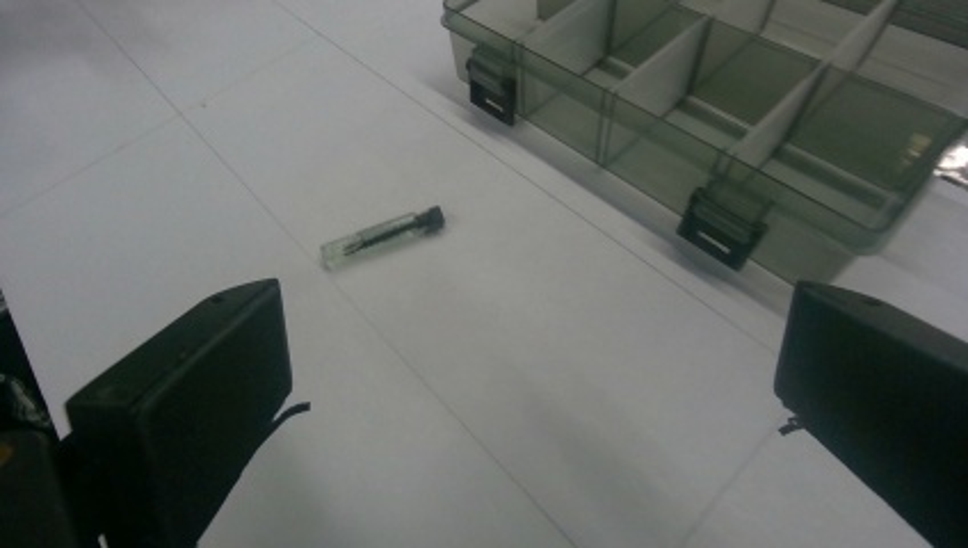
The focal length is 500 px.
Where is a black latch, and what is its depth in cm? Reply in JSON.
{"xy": [720, 234], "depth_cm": 17.6}
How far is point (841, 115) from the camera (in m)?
0.210
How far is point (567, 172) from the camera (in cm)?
22.1
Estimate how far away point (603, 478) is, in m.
0.155
